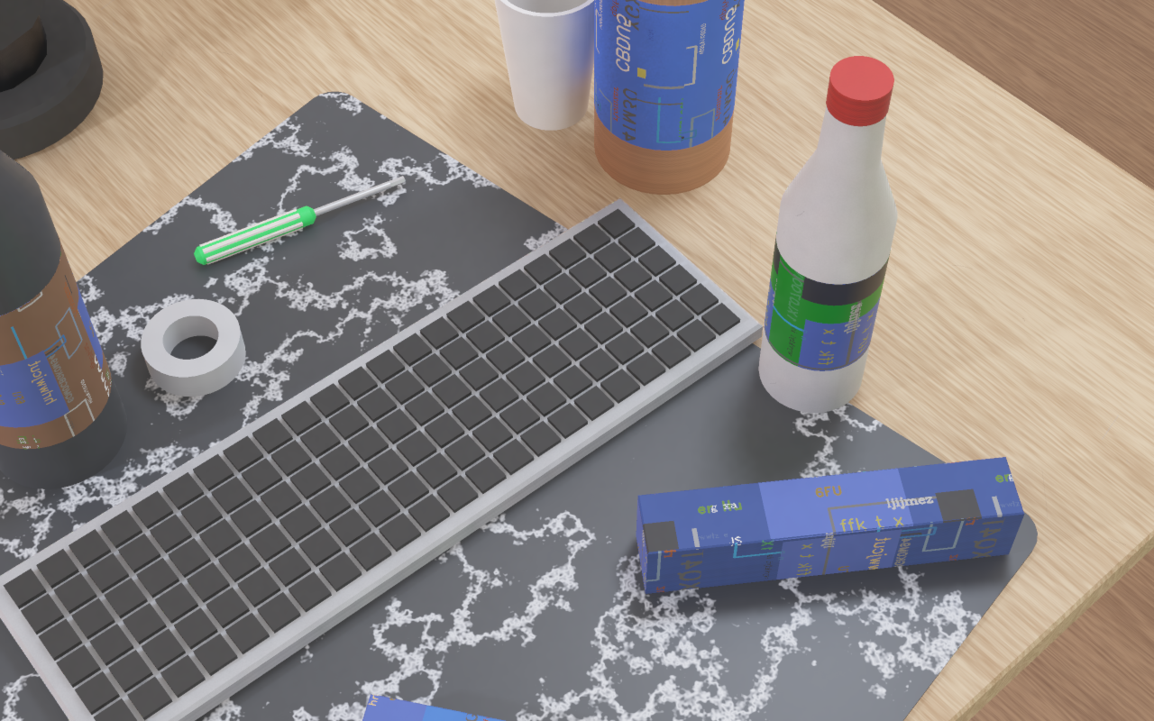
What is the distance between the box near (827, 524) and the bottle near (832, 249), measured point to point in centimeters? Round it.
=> 14 centimeters
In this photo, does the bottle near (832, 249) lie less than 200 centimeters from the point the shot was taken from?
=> yes
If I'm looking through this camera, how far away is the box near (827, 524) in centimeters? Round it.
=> 86 centimeters
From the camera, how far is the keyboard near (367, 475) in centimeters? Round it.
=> 91 centimeters
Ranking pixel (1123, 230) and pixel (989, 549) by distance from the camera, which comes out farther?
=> pixel (1123, 230)
